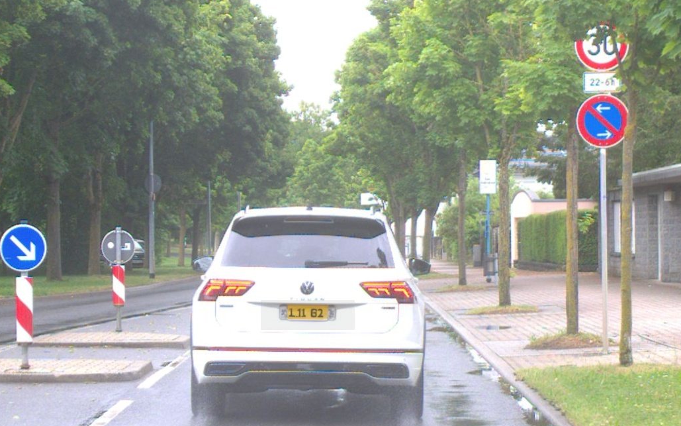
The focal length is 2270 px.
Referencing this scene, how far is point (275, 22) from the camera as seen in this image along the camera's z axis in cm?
8002

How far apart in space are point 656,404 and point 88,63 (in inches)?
1328

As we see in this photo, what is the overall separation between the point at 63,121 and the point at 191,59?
17.4 feet

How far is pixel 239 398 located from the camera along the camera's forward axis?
666 inches

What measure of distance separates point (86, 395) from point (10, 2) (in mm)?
23916

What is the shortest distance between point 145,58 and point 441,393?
36.0 meters

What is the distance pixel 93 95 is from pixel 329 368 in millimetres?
45464

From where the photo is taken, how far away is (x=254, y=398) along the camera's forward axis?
16.7 metres

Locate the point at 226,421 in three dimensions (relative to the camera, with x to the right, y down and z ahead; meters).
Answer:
(-0.84, 1.52, 16.60)

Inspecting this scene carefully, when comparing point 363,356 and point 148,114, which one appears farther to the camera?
point 148,114

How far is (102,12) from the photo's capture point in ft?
158

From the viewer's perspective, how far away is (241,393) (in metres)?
16.9

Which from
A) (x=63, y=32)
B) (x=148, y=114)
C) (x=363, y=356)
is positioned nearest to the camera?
(x=363, y=356)

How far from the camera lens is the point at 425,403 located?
16758 mm

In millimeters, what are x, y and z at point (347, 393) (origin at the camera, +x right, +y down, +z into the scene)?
(56, 1338, 16887)

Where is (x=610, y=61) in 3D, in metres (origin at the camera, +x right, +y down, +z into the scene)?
(3.03, -1.68, 25.55)

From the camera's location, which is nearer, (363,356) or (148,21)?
(363,356)

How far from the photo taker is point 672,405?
17.3m

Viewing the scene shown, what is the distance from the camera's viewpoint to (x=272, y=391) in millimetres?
16763

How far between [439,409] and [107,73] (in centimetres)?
4179

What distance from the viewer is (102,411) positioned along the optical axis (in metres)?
17.7

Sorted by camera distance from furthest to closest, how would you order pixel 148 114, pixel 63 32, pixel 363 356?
pixel 148 114
pixel 63 32
pixel 363 356
